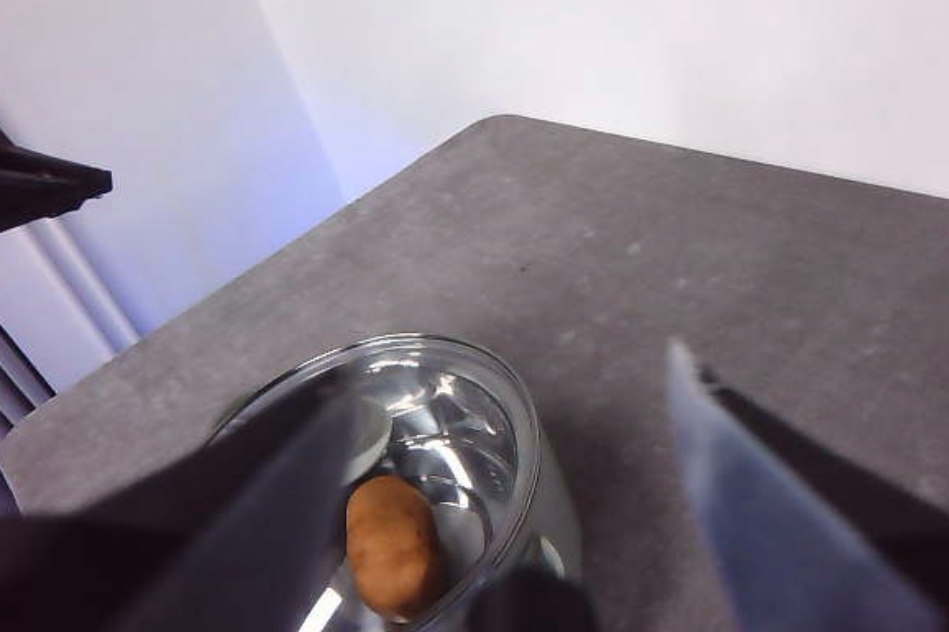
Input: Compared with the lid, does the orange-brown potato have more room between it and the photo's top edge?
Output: Yes.
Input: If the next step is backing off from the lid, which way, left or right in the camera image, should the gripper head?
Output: Right.
